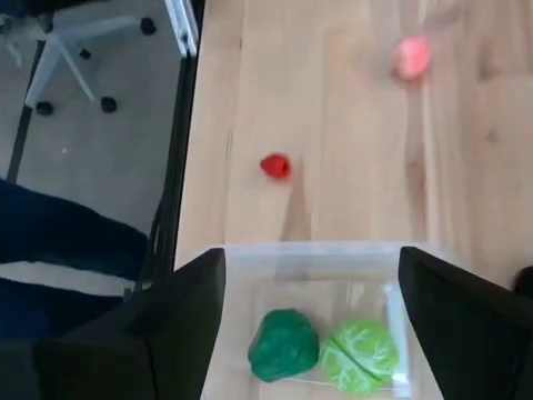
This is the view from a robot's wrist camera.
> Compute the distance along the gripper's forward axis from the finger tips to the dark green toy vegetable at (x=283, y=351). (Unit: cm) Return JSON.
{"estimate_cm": 10.1}
